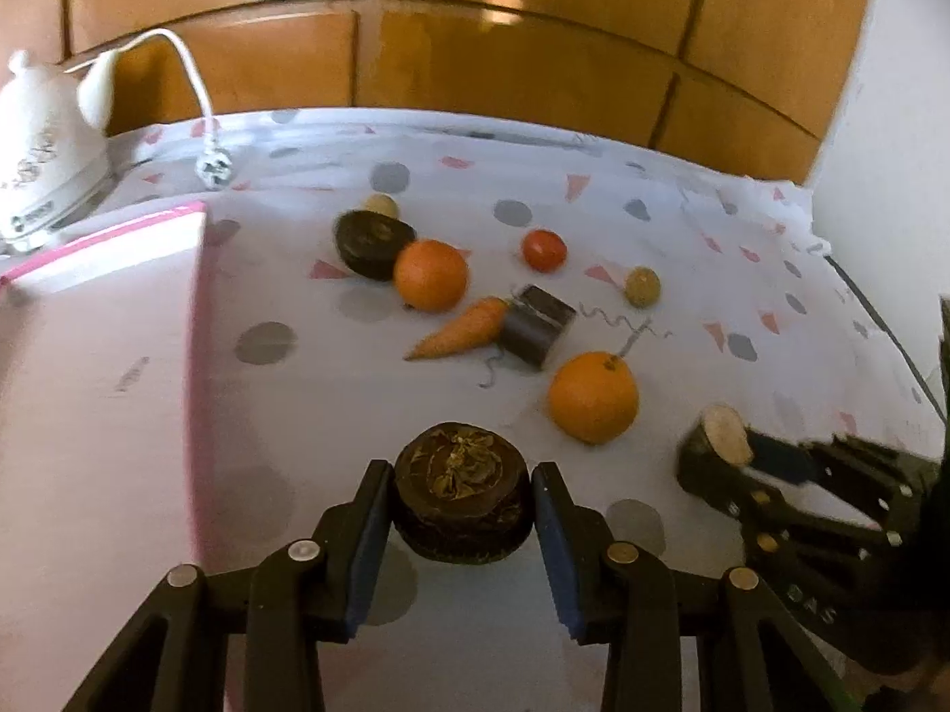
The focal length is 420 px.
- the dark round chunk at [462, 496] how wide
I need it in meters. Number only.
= 0.038
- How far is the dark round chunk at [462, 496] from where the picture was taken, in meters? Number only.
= 0.103
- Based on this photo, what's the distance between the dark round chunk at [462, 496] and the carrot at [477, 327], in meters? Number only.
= 0.113
